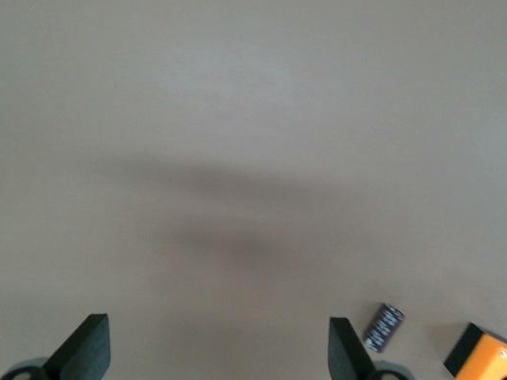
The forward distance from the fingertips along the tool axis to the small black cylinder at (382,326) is 12.7 inches.
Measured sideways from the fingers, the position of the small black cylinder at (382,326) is 7.8 inches to the right.
